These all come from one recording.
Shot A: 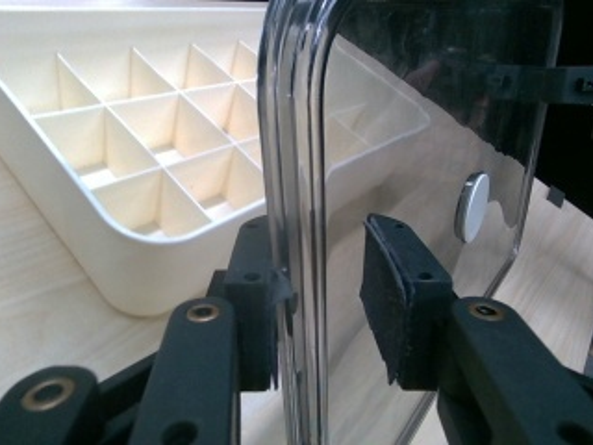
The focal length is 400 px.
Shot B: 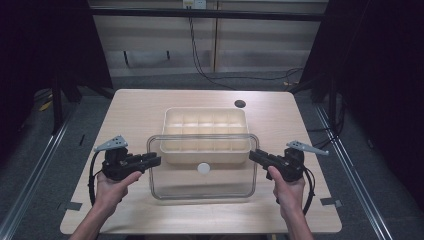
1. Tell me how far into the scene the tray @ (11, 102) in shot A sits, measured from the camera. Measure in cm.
18.9 centimeters.
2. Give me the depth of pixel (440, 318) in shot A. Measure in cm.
7.8 centimeters.
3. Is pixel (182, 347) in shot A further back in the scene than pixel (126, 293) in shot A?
Nope.
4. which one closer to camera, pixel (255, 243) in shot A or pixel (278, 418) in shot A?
Pixel (255, 243) in shot A.
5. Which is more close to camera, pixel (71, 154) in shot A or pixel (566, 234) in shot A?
Pixel (71, 154) in shot A.
